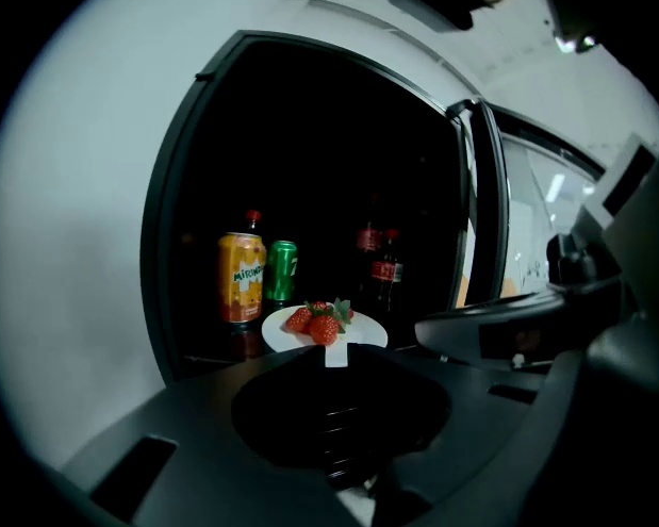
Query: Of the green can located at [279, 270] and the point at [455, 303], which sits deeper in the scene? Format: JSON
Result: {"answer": "green can located at [279, 270]"}
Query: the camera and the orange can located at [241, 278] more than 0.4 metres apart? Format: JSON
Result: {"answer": false}
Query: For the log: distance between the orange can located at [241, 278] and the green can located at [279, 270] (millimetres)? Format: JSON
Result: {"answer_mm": 104}
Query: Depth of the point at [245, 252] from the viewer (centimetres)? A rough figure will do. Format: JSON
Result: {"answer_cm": 18}
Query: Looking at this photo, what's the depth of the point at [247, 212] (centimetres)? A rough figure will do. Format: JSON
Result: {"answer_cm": 24}
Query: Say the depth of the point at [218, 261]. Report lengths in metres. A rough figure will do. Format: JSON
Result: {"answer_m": 0.17}
